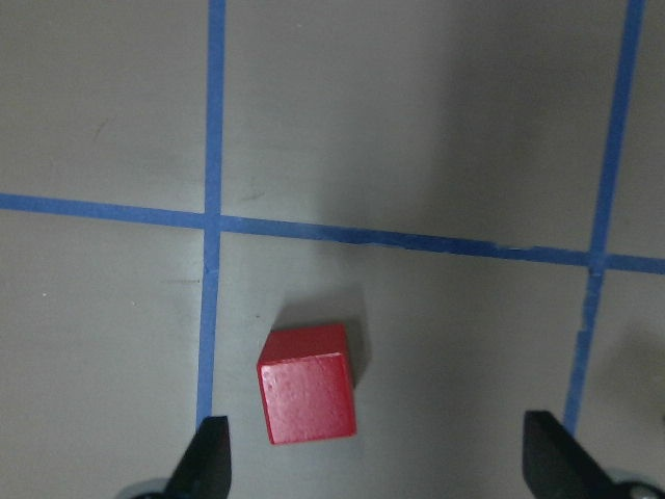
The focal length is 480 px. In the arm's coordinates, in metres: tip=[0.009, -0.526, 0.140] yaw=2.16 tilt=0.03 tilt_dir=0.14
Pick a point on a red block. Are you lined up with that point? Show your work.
Red block: at (303, 368)
Going straight down, the gripper lands at: (359, 310)
Offset right in the picture ≈ -0.032 m
Offset up in the picture ≈ -0.019 m
Picture right, in the arm's axes = (cos(yaw), sin(yaw)) = (cos(2.16), sin(2.16)) = (-0.556, 0.831)
Picture up, in the arm's axes = (-sin(yaw), cos(yaw)) = (-0.831, -0.556)
Move = offset right * picture right + offset up * picture up = -0.032 * (-0.556, 0.831) + (-0.019) * (-0.831, -0.556) = (0.034, -0.016) m
Target = tip + move = (0.009, -0.526) + (0.034, -0.016) = (0.043, -0.542) m
Length of the move = sqrt(0.034^2 + (-0.016)^2) = 0.038 m
Lined up (within 0.02 m)? 0.038 >= 0.02, so no
